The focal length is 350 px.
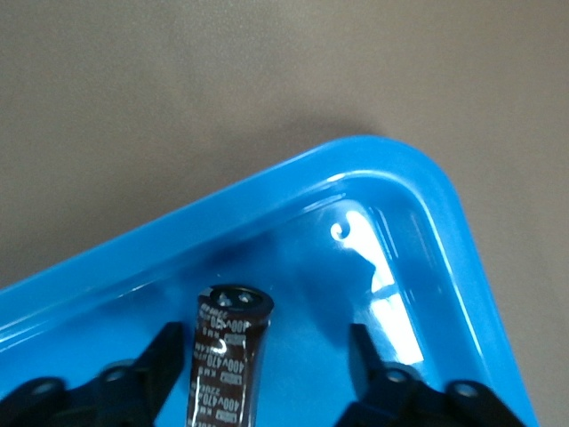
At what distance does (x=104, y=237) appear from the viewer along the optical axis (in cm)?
14.6

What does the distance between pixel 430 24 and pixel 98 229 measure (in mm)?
160

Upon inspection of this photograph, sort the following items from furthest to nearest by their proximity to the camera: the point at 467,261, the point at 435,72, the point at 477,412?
the point at 435,72
the point at 467,261
the point at 477,412

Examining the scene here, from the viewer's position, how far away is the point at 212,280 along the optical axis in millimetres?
145

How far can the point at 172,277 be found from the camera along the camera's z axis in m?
0.144

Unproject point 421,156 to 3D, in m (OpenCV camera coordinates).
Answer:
(0.043, -0.020, 0.111)

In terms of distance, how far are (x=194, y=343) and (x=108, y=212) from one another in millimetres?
66

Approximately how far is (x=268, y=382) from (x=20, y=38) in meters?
0.174

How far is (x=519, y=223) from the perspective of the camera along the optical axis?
15.1 cm

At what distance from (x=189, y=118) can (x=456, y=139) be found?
0.364ft

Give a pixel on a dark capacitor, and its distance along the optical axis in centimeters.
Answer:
(228, 351), 12.5 centimeters

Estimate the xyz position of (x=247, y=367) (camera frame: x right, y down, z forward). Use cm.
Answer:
(-1.5, 5.6, 12.7)

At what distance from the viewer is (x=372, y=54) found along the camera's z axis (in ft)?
0.449

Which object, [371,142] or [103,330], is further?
[103,330]

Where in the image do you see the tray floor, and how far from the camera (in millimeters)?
(302, 373), 156 millimeters

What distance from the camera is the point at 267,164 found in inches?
5.62

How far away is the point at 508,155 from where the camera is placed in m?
0.146

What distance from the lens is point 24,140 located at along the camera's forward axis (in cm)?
13.8

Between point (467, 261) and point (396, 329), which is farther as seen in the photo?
point (396, 329)
